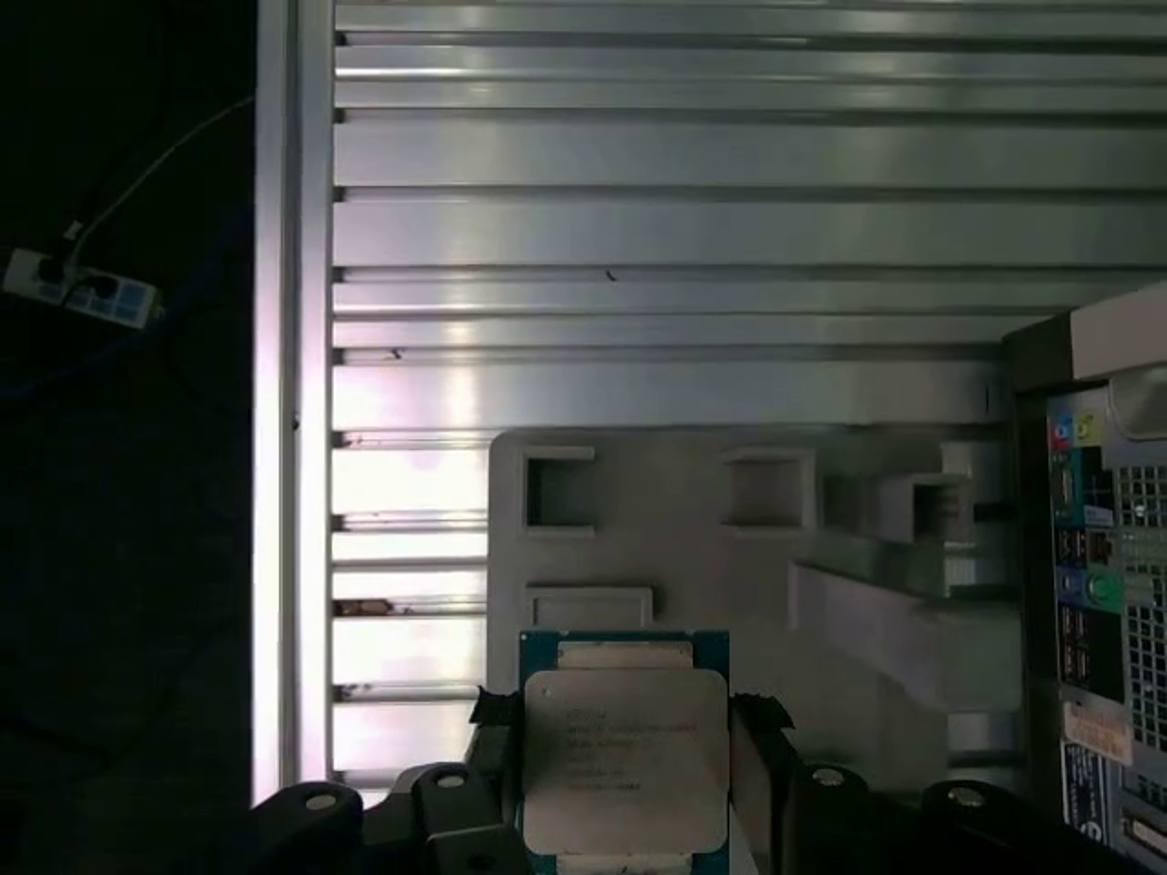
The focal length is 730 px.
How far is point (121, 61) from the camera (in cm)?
118.0
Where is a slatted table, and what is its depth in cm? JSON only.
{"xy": [640, 219], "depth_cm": 35.4}
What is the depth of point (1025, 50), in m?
0.37
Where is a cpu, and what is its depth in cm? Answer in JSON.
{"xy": [624, 759], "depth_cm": 14.9}
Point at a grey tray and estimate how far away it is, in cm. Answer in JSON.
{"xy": [732, 584], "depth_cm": 33.9}
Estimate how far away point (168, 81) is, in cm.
117.9
